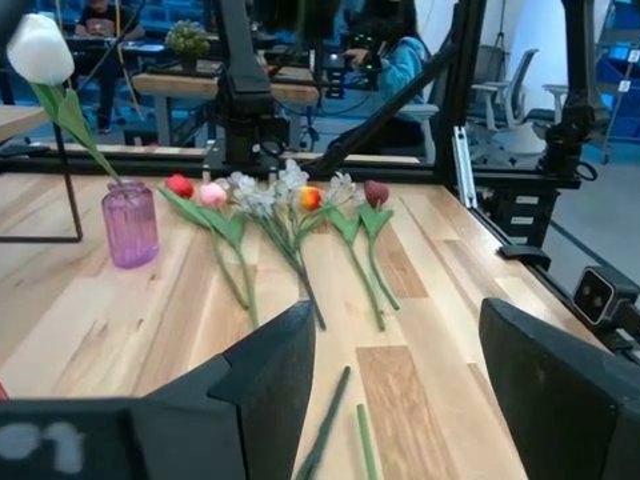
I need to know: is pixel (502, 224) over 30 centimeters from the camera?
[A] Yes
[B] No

[A]

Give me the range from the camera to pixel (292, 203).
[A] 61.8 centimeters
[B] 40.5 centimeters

[A]

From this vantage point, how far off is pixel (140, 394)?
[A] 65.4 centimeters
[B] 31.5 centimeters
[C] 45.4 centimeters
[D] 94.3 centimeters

[B]

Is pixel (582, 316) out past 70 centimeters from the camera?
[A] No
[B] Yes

[A]

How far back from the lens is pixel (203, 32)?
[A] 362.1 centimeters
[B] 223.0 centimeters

[B]

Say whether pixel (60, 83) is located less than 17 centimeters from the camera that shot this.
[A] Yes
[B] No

[B]

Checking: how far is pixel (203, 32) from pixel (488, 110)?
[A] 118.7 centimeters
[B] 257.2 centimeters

[B]

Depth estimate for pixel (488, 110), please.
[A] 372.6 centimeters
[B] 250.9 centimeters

[A]

